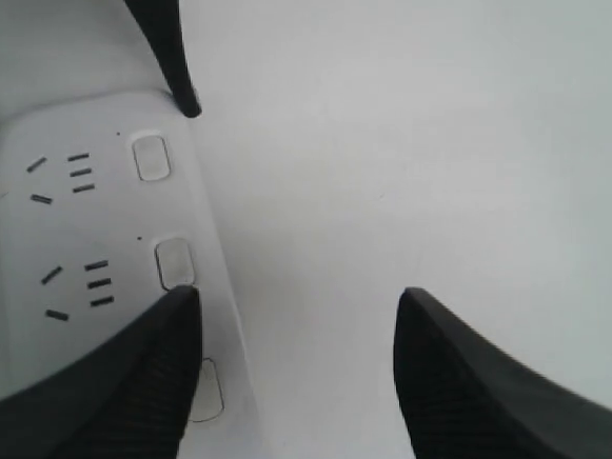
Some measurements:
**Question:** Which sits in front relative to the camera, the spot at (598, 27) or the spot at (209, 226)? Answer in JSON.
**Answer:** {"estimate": "spot at (209, 226)"}

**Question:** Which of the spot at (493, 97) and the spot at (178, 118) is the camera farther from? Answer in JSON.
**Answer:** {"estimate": "spot at (493, 97)"}

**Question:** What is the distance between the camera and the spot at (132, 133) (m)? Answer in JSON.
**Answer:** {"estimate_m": 0.194}

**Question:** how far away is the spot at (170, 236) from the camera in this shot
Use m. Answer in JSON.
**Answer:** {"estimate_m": 0.182}

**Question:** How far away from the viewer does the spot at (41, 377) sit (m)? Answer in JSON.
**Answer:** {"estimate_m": 0.164}

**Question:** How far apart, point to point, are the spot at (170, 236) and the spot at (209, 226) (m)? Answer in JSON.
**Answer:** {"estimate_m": 0.017}

